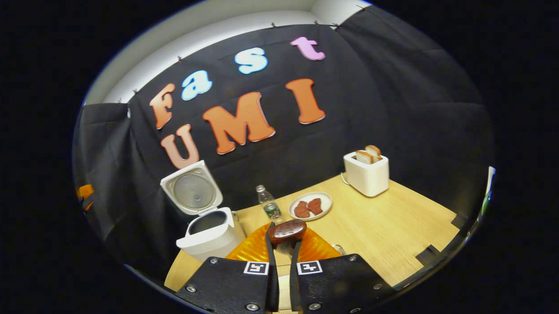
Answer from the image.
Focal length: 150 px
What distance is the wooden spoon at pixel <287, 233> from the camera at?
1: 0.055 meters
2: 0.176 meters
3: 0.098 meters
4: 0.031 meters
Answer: 3
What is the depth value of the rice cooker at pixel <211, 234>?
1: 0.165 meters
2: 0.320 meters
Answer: 2
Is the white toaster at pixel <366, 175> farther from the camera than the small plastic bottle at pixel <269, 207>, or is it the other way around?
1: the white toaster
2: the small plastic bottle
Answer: 2
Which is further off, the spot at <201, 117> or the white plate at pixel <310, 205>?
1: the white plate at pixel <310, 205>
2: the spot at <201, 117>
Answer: 2
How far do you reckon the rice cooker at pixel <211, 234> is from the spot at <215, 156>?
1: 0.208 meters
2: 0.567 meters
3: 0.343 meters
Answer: 2
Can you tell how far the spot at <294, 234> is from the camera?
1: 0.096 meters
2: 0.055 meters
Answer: 1
